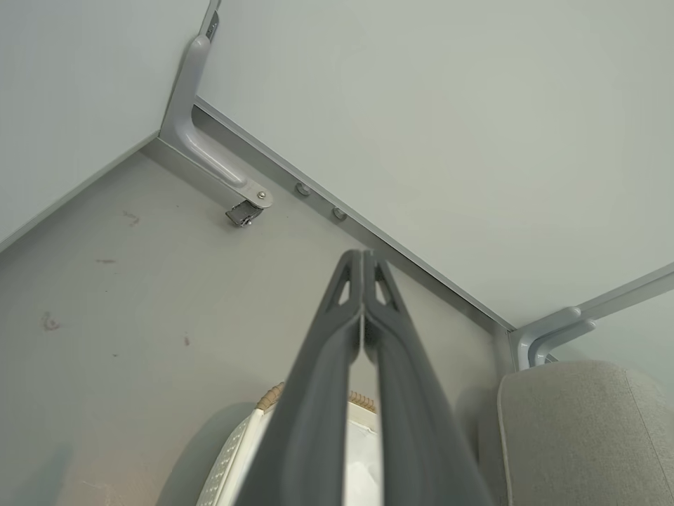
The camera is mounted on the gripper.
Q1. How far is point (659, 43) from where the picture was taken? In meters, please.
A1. The camera is 0.404 m from point (659, 43).

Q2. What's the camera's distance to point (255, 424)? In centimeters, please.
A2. Point (255, 424) sits about 33.4 cm away.

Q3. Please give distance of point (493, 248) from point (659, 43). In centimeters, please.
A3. roughly 41.7 cm

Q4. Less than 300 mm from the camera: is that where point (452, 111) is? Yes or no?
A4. No

